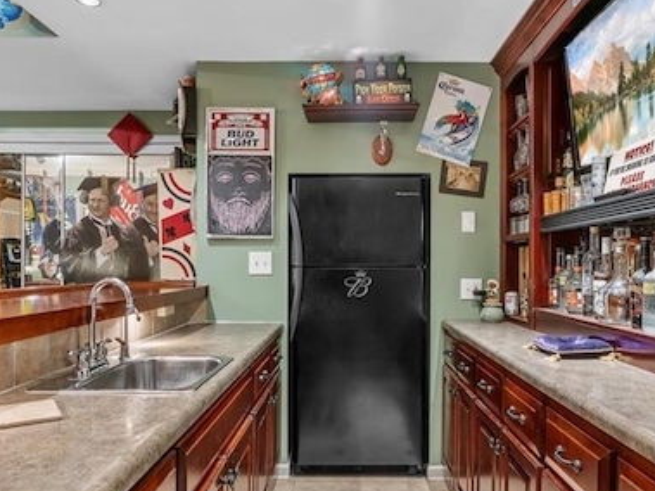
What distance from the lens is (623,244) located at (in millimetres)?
1789

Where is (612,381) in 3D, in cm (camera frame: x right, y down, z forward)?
(78, 37, 133)

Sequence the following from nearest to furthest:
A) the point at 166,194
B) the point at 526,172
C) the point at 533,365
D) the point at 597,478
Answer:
the point at 597,478 → the point at 533,365 → the point at 526,172 → the point at 166,194

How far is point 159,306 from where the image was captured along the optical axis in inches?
89.4

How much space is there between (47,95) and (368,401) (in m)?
3.30

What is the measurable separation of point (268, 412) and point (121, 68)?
2317 mm

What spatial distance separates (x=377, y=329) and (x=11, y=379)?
185 cm

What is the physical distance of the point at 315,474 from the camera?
2.90 metres

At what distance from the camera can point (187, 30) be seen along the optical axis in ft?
8.78

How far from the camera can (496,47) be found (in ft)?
9.06

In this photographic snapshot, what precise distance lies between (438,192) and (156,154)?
8.47 feet

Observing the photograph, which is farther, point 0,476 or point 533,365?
point 533,365

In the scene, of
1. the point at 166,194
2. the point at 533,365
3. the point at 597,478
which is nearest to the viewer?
the point at 597,478

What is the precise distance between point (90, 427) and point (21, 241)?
4.10 meters

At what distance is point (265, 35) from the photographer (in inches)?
105

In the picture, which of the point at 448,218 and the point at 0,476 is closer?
the point at 0,476

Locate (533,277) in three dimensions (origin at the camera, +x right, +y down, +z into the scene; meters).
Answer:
(1.00, 0.16, 2.43)

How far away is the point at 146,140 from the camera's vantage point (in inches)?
170

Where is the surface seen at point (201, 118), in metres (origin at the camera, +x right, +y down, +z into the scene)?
(-0.72, -0.73, 3.02)

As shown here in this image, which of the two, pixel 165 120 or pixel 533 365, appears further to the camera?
pixel 165 120

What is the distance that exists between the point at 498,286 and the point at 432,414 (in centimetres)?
83

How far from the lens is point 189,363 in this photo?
1.93 meters

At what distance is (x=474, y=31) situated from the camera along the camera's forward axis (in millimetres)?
2582
